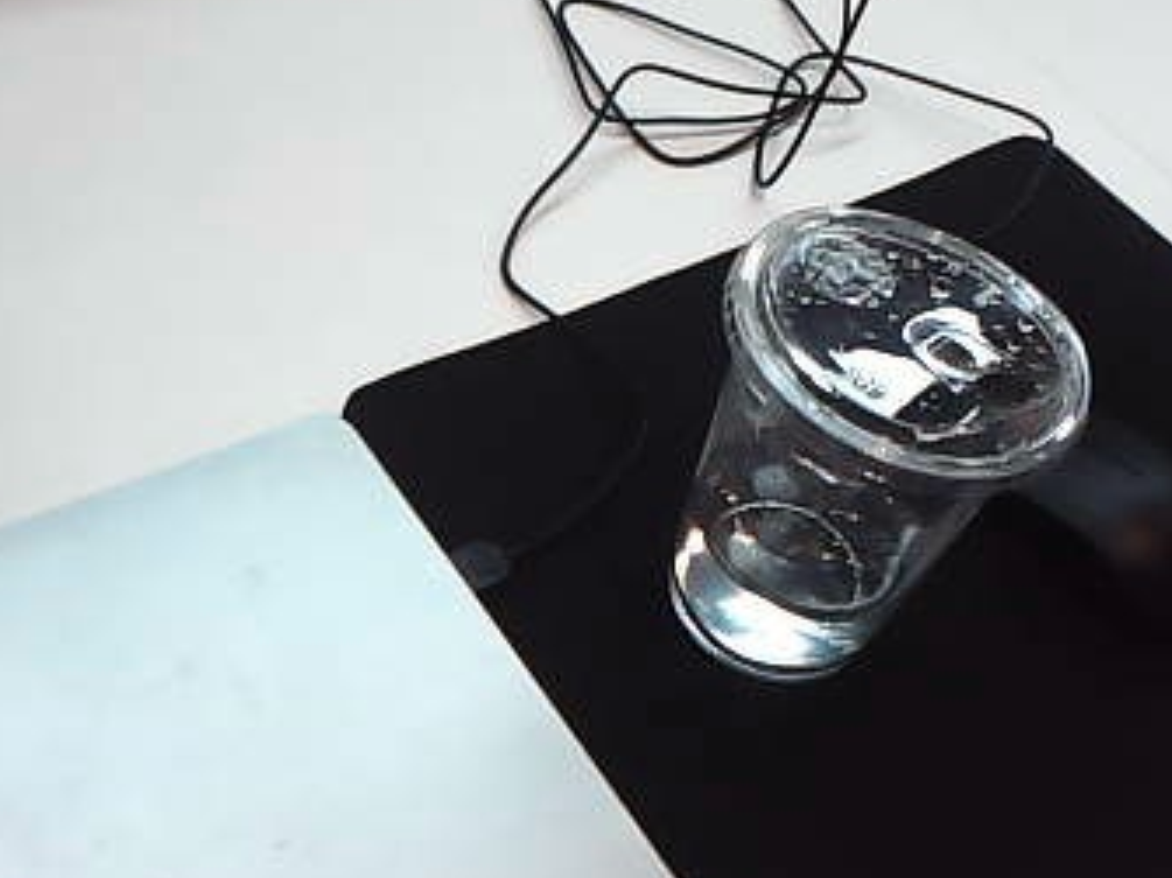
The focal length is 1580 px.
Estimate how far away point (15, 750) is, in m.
0.393
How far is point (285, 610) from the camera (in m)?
0.436
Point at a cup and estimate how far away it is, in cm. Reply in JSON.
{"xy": [904, 379], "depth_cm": 39.3}
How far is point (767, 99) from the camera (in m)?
0.678
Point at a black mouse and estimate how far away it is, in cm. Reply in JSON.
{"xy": [1131, 505], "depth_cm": 51.2}
